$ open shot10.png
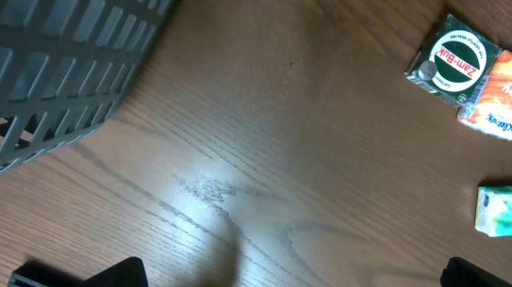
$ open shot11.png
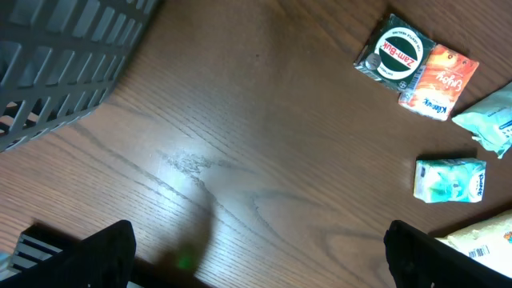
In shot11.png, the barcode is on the right.
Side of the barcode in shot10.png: right.
